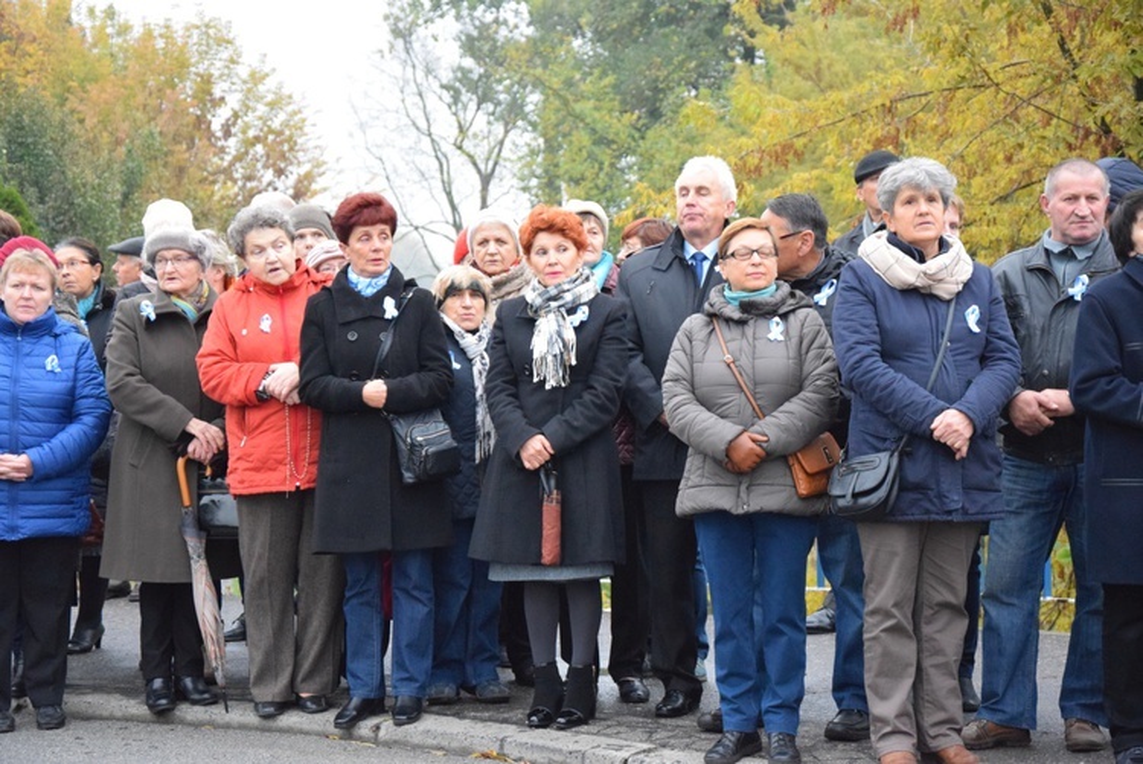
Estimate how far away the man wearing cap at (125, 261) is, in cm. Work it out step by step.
Edges: (126, 238), (126, 286)
Actual size ≈ 33.9 cm
Size in the image = 286 - 238 = 48 px
Focal length ≈ 1600 px
Depth = focal length × actual size / size in the image = 1600 × 33.9 / 48 = 1130.0 cm
